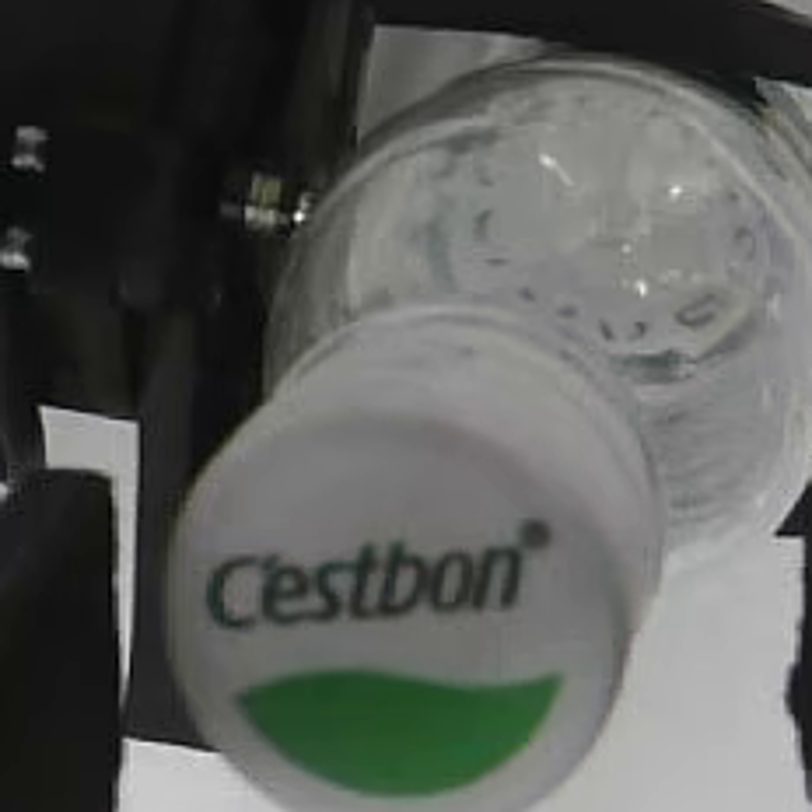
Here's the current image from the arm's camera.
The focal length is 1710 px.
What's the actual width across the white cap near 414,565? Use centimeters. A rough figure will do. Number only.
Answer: 2
